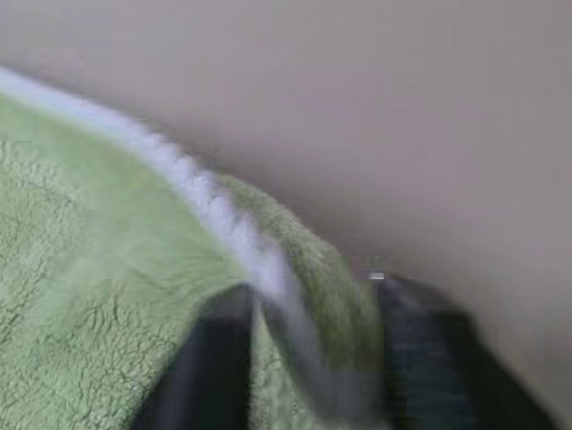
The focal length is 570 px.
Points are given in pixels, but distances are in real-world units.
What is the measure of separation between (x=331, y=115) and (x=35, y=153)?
0.300 ft

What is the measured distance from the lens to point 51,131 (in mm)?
176

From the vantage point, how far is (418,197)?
0.147 meters

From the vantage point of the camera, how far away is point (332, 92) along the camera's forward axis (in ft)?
0.571

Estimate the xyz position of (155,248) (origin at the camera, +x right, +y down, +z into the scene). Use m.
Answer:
(-0.034, 0.009, 0.145)

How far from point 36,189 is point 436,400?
0.139 meters

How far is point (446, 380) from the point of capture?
0.229 ft

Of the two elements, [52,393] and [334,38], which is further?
[334,38]

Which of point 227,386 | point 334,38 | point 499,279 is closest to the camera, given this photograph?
point 227,386

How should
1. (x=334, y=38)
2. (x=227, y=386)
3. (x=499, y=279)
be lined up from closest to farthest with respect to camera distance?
(x=227, y=386)
(x=499, y=279)
(x=334, y=38)

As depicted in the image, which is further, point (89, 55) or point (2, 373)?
point (89, 55)

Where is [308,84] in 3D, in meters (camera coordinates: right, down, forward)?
(0.007, -0.040, 0.179)

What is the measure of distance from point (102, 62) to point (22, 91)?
0.108ft

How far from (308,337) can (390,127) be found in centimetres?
9.2

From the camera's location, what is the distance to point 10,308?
14.8 cm

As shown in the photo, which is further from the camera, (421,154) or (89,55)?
(89,55)

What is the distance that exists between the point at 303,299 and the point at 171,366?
0.022m

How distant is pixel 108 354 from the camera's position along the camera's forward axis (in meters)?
0.135

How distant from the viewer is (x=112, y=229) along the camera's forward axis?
0.152 m

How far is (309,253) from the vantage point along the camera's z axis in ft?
0.306

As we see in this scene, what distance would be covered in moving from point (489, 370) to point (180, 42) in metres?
0.168

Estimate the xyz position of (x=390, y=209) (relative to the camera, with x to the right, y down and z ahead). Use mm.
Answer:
(27, -1, 147)

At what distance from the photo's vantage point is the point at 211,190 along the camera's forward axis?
124 mm
